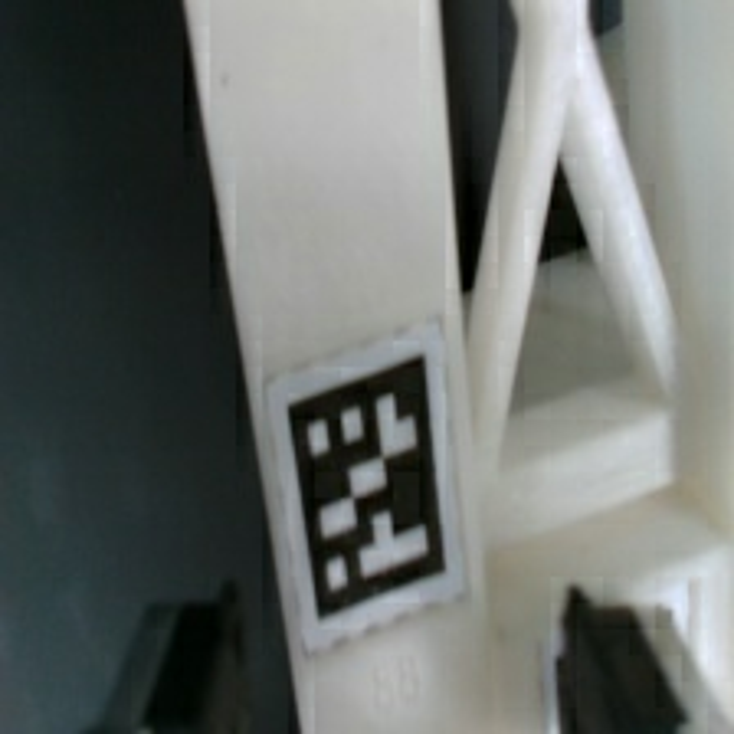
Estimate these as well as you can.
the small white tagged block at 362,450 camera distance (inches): 3
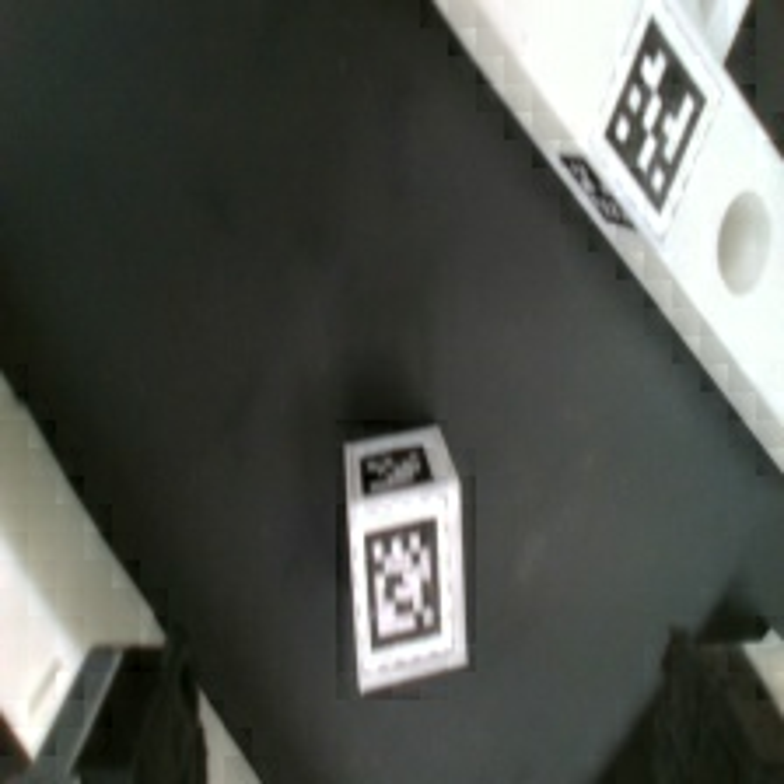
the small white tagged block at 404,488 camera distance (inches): 6
